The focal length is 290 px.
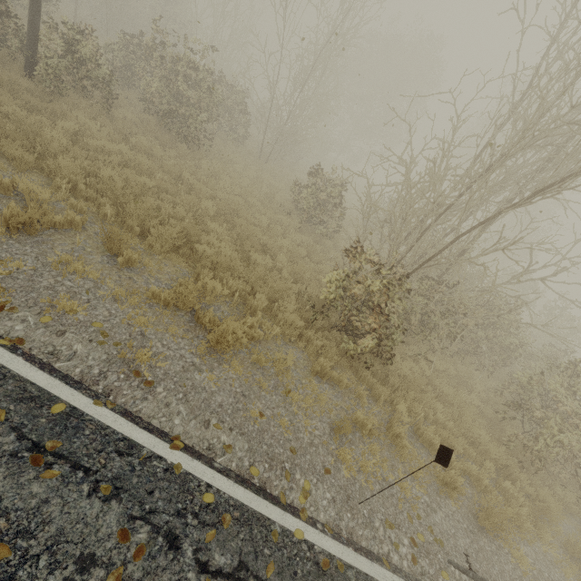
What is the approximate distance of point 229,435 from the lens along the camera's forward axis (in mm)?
4383

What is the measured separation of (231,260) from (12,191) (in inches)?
174

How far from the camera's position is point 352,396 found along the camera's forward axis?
6.54 meters

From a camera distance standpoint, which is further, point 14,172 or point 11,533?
point 14,172

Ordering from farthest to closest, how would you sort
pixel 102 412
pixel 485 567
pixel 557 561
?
pixel 557 561, pixel 485 567, pixel 102 412

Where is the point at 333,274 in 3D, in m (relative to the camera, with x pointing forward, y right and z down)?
(6.99, 1.04, -0.38)

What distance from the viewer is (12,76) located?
341 inches

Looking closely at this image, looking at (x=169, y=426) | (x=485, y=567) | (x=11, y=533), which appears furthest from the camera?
(x=485, y=567)

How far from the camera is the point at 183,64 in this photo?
11.4 meters

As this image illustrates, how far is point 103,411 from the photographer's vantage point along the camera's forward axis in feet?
11.8

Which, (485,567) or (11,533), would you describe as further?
(485,567)

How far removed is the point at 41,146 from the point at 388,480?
10773mm

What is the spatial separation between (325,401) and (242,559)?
3.07m

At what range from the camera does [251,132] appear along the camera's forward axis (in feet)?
77.2

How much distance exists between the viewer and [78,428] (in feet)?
11.0

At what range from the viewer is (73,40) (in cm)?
926

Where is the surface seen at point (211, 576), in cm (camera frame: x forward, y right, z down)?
(298, -81, 293)

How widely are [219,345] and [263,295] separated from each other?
2.14 meters

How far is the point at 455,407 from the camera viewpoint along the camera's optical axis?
26.6 ft

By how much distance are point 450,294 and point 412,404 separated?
3796 mm

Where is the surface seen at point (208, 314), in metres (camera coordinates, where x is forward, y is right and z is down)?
(5.62, -1.59, 0.47)

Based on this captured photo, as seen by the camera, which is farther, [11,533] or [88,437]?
[88,437]
